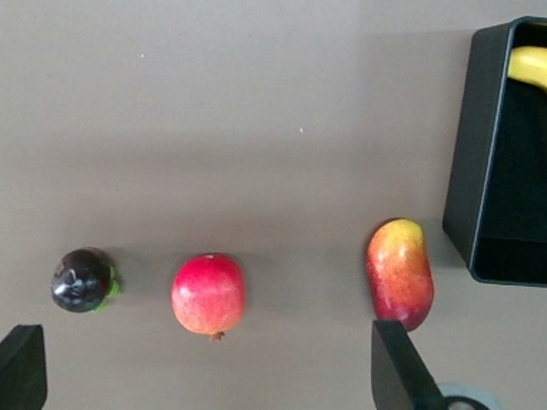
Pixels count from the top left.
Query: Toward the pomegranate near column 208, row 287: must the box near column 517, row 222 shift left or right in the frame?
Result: Left
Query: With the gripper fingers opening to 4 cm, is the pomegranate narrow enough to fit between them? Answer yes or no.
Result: No
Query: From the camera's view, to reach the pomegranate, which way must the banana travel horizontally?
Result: Left
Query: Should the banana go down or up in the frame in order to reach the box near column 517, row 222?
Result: Down
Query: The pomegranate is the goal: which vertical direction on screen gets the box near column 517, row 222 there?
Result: Down
